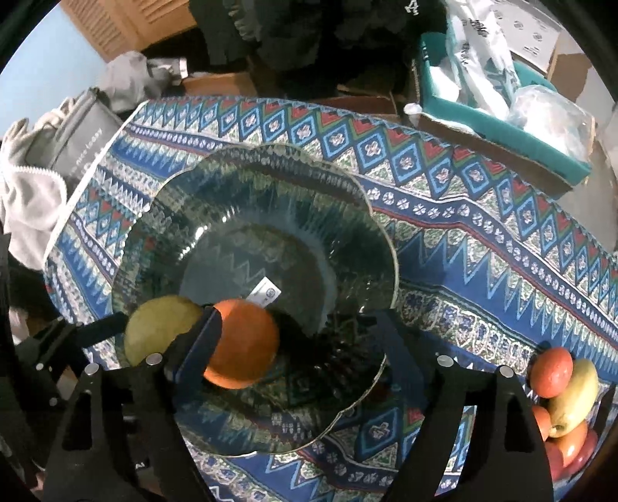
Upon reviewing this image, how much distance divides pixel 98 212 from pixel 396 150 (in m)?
0.419

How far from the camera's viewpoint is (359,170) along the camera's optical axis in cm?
20.1

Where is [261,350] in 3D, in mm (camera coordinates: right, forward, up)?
(-24, 140, -64)

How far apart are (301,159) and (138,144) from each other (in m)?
0.325

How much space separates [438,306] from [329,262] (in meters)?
0.087

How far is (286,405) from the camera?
0.159 m

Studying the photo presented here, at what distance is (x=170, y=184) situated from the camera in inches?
8.00

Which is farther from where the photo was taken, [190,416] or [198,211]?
[198,211]

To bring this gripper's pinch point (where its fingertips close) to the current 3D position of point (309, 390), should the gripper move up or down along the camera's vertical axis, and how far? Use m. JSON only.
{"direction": "down", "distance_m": 0.070}

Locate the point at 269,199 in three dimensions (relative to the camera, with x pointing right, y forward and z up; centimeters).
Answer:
(-2.8, 21.8, 4.7)

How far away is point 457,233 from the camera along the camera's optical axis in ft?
0.462

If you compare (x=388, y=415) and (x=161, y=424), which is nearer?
(x=161, y=424)

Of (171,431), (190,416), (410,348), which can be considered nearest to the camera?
(171,431)

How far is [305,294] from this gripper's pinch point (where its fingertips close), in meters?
0.056

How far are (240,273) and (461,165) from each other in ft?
0.718

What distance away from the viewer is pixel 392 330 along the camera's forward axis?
90 millimetres

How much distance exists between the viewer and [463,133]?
252mm

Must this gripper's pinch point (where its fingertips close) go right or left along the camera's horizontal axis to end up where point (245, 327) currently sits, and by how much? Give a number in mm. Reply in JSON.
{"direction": "left", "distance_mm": 34}

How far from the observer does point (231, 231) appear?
0.225m

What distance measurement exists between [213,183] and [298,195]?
0.320 ft

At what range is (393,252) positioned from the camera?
0.126m

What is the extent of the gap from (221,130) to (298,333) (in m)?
0.247

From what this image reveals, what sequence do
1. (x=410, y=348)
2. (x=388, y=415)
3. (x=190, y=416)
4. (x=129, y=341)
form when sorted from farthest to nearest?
(x=190, y=416)
(x=129, y=341)
(x=388, y=415)
(x=410, y=348)

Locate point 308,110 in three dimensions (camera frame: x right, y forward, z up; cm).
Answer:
(1.1, 22.5, 15.0)

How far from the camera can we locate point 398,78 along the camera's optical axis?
42.7cm

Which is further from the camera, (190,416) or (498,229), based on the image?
(190,416)

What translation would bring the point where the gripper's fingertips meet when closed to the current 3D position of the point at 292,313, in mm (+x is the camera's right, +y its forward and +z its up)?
(-6, 54, -14)
